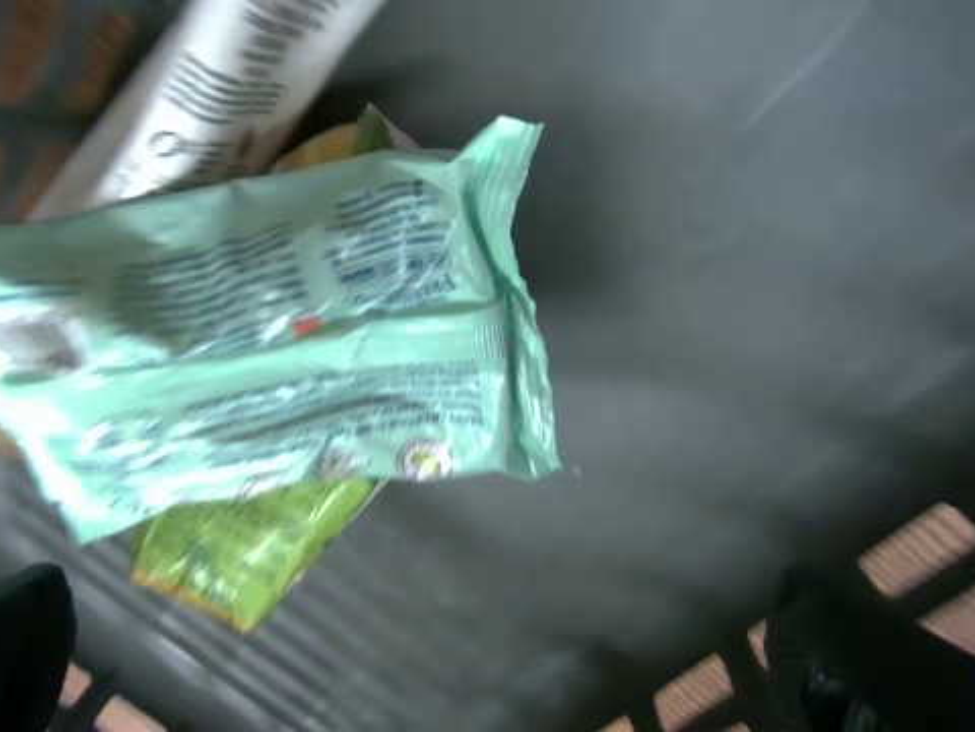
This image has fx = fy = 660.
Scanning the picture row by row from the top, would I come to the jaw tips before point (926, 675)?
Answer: yes
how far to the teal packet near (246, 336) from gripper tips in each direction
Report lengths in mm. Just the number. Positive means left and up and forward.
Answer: [+30, +22, +45]
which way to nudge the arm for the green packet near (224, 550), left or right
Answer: left
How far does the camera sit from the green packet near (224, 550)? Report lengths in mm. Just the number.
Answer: 170
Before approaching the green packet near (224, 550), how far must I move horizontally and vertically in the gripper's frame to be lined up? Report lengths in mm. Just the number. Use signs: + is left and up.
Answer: [+47, -45]
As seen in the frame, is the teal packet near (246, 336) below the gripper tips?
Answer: no
